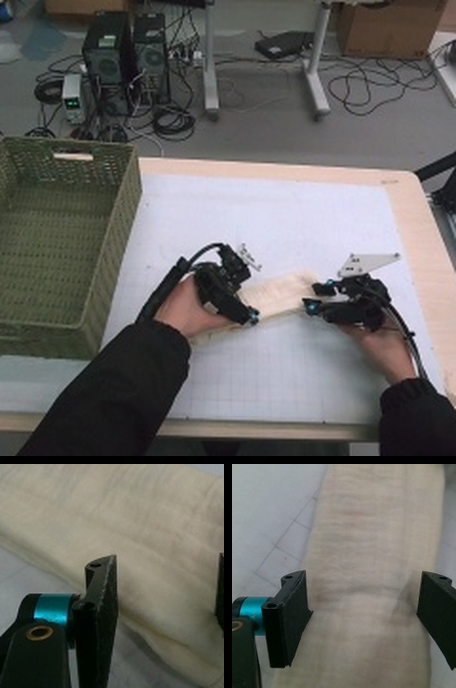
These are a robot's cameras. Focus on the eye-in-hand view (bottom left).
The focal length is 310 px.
Seen from the camera, the cloth near column 120, row 500 lies at a depth of 12 centimetres.
The camera sees the spot at column 196, row 584 at a depth of 10 centimetres.
The distance from the camera to the spot at column 64, row 502 is 13 centimetres.
A string stretched from the spot at column 196, row 584 to the cloth near column 120, row 500 would measure 5 centimetres.
